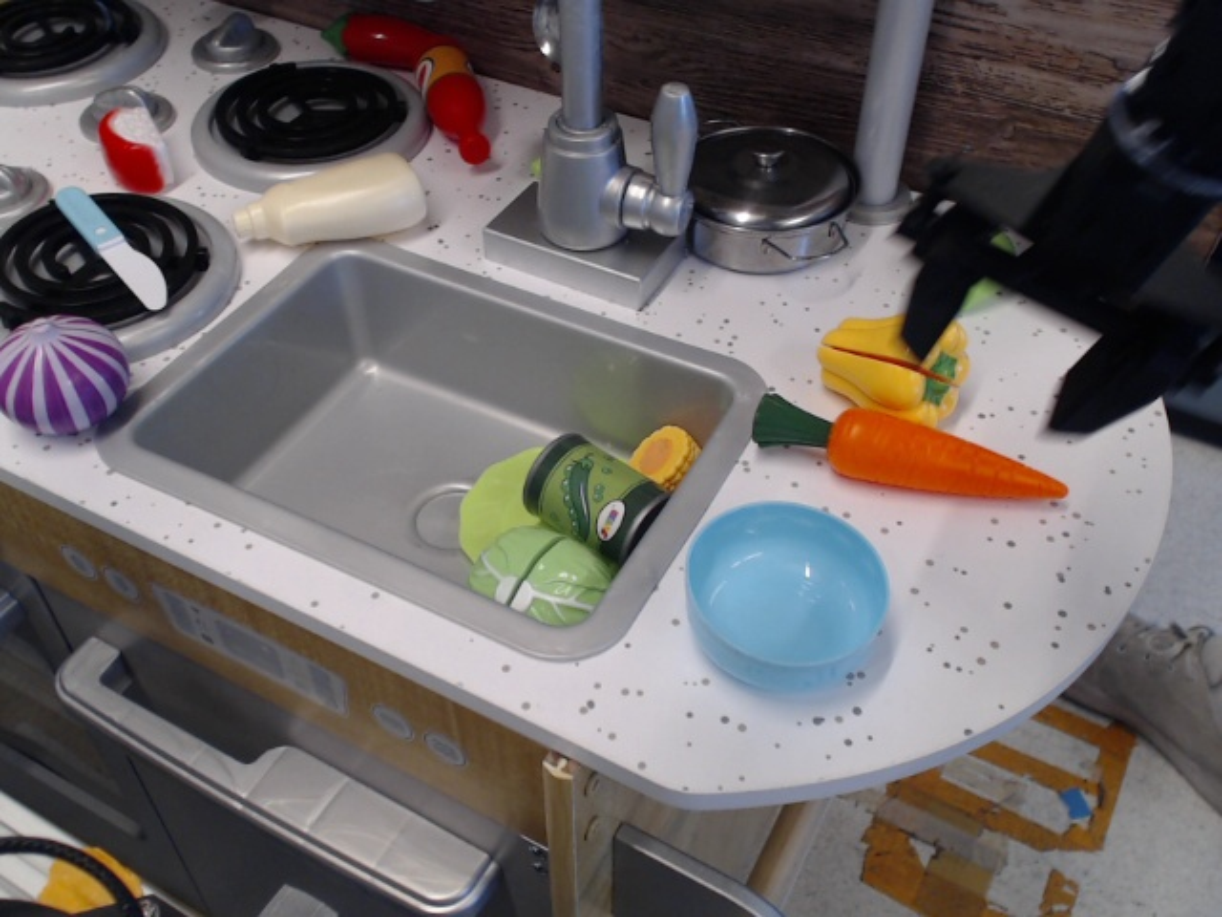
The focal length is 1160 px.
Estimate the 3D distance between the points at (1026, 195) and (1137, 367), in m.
0.059
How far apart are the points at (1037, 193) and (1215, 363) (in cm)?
7.2
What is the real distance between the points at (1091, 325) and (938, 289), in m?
0.046
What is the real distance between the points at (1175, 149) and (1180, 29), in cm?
2.7
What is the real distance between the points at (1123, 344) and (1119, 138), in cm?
7.8
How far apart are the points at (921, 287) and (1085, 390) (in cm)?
6.4
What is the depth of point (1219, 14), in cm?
26.1
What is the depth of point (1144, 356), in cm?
33.1
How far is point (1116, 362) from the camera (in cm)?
34.5
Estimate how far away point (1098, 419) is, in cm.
35.7
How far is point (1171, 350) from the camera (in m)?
0.330
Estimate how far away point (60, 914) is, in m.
0.263
